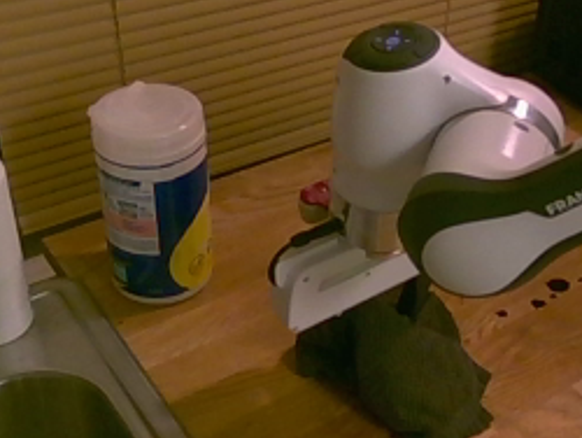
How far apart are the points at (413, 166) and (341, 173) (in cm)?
6.5
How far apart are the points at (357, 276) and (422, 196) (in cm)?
19.1
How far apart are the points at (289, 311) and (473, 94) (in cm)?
24.4
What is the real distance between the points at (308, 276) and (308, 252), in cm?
1.9
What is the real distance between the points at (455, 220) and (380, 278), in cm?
22.4
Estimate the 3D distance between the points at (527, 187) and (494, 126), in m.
0.08
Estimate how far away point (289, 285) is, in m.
0.75
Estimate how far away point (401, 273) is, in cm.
82.4
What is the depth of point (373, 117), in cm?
66.8
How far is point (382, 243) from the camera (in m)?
0.75
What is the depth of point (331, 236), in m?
0.76
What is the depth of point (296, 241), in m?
0.74
